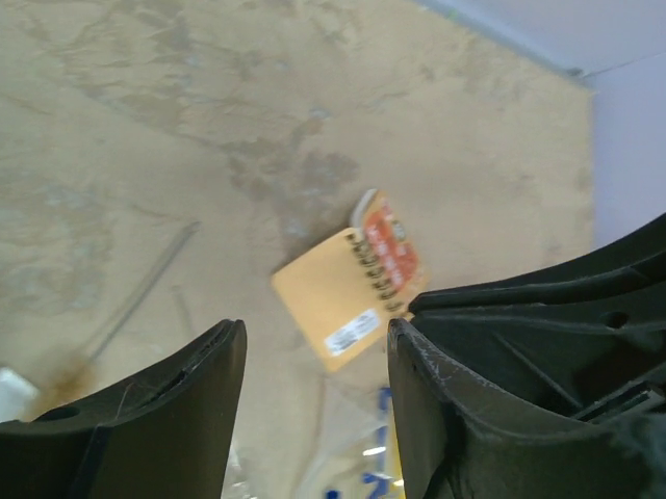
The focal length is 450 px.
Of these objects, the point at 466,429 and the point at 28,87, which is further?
the point at 28,87

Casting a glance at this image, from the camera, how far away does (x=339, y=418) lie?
1.283ft

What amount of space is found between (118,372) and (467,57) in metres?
0.48

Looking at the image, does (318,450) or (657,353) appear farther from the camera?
(318,450)

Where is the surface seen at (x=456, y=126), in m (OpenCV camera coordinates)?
(0.138, -0.138, 0.500)

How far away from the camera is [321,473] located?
0.38 meters

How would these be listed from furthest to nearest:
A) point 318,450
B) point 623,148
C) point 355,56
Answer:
point 623,148
point 355,56
point 318,450

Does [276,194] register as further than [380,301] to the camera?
No

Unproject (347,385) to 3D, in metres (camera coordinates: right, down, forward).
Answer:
(0.013, 0.121, 0.397)

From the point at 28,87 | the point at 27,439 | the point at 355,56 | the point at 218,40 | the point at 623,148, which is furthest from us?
the point at 623,148

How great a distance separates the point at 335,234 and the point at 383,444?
0.676ft

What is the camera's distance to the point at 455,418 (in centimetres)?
6.9

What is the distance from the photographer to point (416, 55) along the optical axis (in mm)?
461

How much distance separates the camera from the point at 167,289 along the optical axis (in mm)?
303

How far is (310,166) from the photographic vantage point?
0.38 m

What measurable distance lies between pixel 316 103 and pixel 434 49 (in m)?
0.18

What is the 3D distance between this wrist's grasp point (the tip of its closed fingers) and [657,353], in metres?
0.13

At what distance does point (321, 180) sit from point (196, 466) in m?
0.31

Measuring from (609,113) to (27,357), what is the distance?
82.4 centimetres

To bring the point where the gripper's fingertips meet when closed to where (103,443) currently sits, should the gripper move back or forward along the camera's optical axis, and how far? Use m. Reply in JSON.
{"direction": "back", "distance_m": 0.091}

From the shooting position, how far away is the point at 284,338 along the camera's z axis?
35.9 cm

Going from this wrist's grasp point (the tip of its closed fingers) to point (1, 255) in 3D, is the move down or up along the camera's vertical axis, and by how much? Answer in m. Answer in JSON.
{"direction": "up", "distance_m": 0.023}

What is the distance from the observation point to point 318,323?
371 mm

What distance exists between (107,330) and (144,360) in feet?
0.10

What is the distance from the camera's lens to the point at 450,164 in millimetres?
492

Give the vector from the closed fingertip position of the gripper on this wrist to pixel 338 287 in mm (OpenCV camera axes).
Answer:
(11, 5, 221)

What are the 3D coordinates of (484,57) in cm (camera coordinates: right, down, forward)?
(18.2, -23.1, 53.5)
